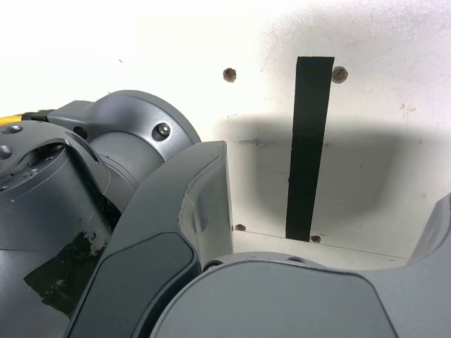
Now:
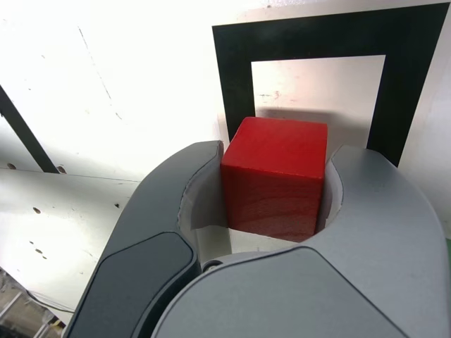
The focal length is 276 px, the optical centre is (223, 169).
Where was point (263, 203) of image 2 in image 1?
out of view
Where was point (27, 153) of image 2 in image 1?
[283, 219]
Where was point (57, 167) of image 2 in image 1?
[311, 236]
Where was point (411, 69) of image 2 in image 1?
out of view
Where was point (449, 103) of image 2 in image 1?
out of view
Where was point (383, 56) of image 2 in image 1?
out of view
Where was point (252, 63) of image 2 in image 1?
out of view
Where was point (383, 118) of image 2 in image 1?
out of view
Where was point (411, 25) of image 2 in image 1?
out of view
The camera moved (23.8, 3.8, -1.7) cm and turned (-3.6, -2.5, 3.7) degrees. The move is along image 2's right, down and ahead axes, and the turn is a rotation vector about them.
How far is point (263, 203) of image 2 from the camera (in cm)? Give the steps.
Same point in image 1: out of view, so can't triangulate
Depth ≈ 11.1 cm
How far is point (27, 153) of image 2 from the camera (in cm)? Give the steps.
Same point in image 1: (283, 219)
Lens distortion: small
Corrected for the turn = (283, 219) rotated by (3.6, 2.5, -3.7) degrees = (298, 197)
Parallax in x = 298 - 27 = 271 px
Pixels from centre = 298 - 223 = 75 px
Depth = (focal length · move right - pixels from centre · move ahead) / parallax = (276 · 23.8 - 75 · (-1.7)) / 271 = (6568.8 - (-127.5)) / 271 = 6696.3 / 271 = 24.7 cm
